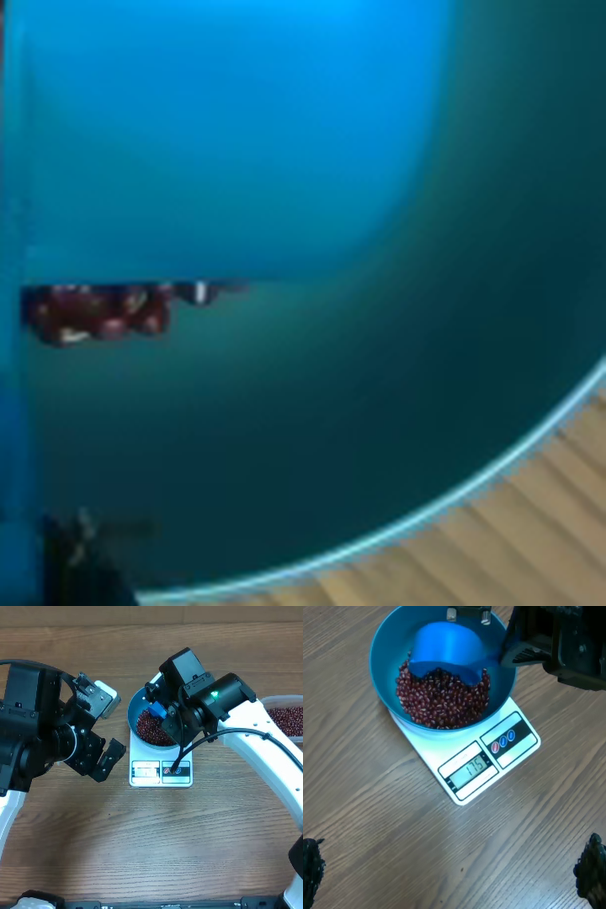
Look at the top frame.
Looking at the point at (290, 402) and the point at (346, 183), the camera sits closer to the point at (346, 183).
Going straight from the point at (346, 183) to the point at (140, 422) covers 73 mm.
Of the point at (243, 251) and the point at (275, 358), the camera is closer to the point at (243, 251).
The point at (140, 422) has a depth from the camera of 202 mm.
